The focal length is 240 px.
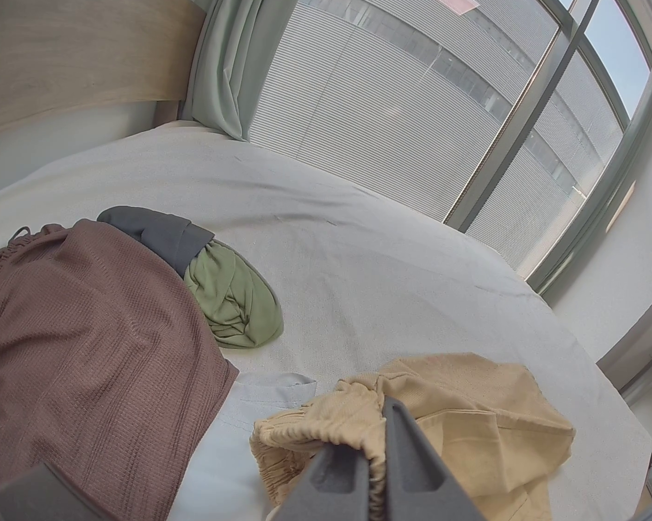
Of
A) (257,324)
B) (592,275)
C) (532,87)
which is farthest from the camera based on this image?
(592,275)

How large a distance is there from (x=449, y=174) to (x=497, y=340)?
115.6 cm

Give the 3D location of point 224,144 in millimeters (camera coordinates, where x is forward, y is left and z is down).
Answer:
(836, 390, -432)

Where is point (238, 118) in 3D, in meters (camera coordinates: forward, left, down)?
(0.933, 0.388, -0.599)

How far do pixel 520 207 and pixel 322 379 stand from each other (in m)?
1.747

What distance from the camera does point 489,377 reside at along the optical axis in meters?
0.258

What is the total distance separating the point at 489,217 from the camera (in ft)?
4.285

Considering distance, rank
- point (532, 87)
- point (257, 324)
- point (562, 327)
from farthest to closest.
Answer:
point (532, 87)
point (562, 327)
point (257, 324)

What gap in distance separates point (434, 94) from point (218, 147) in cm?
107.0

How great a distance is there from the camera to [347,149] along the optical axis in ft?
3.862

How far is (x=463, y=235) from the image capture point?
128.5cm

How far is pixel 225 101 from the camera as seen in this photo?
0.859 meters

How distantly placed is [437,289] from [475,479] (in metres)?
0.463

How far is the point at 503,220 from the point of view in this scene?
1.325 metres

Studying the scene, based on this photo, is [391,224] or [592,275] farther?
[592,275]

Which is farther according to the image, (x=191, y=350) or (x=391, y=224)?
(x=391, y=224)

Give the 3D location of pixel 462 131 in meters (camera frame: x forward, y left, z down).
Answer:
(1.132, -0.742, -0.755)

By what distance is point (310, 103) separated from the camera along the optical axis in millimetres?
1053

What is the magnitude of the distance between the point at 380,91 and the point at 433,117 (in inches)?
12.63

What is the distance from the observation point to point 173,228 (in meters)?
0.278

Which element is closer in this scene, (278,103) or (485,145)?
(278,103)

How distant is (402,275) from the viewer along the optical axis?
0.510 metres

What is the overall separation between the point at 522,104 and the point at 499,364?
5.064ft
